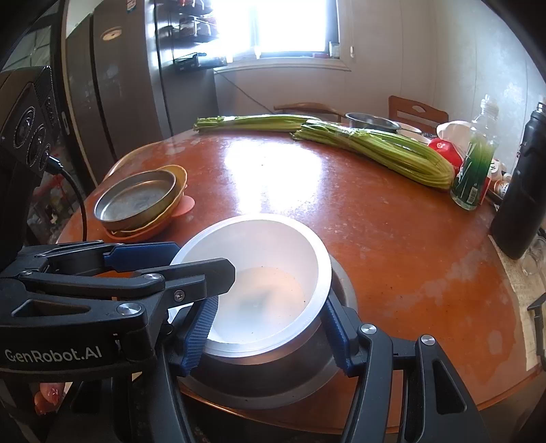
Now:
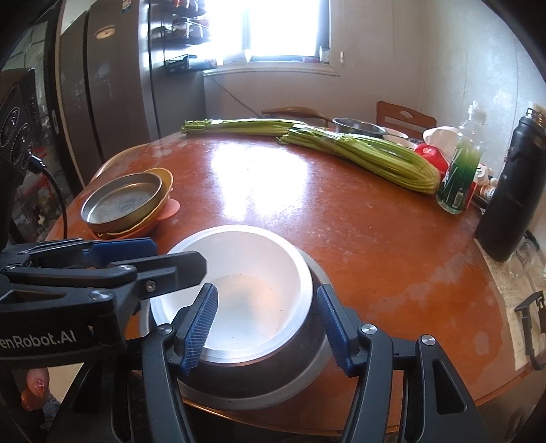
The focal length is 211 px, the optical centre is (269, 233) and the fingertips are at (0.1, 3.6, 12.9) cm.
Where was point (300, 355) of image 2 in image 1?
[317, 352]
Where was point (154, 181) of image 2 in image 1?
[168, 178]
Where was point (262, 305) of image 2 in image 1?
[283, 296]
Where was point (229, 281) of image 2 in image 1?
[248, 275]
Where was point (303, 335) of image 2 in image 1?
[321, 333]
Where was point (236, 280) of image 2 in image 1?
[256, 273]
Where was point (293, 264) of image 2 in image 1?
[314, 255]
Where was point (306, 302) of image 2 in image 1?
[322, 296]
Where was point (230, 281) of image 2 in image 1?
[249, 274]
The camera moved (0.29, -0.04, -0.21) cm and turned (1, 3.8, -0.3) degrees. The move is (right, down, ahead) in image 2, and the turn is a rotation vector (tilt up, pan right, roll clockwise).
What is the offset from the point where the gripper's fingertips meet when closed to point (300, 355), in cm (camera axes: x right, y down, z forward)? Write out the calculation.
Same point in image 1: (317, 352)
Lens distortion: too large to triangulate
Depth by eye: about 11.2 cm
Right of the camera: about 1.9 cm
Down from the camera: about 7.4 cm
From the fingertips = (right, down, depth) - fingertips = (1.9, 7.4, 11.2) - (0.1, 3.6, 12.9) = (1.8, 3.8, -1.7) cm
Is that point where the fingertips would close? no
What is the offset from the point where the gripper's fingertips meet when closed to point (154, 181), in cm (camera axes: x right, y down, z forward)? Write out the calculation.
Same point in image 1: (168, 178)
Lens distortion: too large to triangulate
Depth by eye: about 28.8 cm
Right of the camera: about -18.1 cm
Down from the camera: about -8.2 cm
From the fingertips = (right, down, depth) - fingertips = (-18.1, -8.2, 28.8) - (0.1, 3.6, 12.9) = (-18.2, -11.8, 15.9) cm
Is that point where the fingertips would close? no
